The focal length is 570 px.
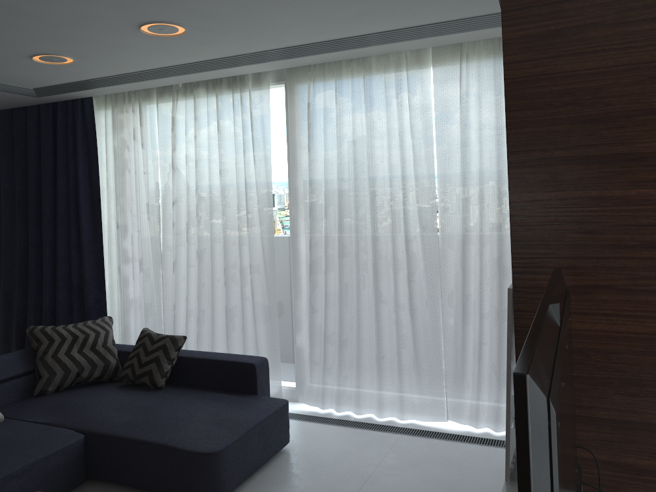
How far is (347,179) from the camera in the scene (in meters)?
4.13

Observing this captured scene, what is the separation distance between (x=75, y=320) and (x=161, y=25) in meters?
3.23

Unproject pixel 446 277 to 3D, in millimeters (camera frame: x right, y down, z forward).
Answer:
(795, 207, 3891)

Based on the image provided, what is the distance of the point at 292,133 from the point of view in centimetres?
428

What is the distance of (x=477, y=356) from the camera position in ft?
12.6

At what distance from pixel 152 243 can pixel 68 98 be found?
1.52 meters

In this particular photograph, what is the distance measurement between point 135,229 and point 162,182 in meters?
0.51

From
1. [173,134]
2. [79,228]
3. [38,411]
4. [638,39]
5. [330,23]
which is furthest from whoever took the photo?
[79,228]

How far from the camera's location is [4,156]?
5.49 meters

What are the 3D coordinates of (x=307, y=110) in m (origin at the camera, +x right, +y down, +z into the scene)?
(-0.15, -0.99, 4.15)

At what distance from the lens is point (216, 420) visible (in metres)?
3.41

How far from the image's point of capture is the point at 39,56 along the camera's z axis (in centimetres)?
362

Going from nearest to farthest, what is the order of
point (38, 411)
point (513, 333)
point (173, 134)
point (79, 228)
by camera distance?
point (513, 333) < point (38, 411) < point (173, 134) < point (79, 228)

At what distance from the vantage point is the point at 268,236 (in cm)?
450

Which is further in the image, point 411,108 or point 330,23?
point 411,108

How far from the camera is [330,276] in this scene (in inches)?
168

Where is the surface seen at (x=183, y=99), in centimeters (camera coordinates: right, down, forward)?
(-122, -123, 475)

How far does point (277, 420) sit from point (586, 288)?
2188mm

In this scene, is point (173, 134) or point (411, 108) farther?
point (173, 134)

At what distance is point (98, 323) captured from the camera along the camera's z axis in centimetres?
430

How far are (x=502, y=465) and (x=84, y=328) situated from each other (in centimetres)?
294

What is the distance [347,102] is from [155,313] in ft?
8.13

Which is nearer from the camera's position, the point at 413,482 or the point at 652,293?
the point at 652,293
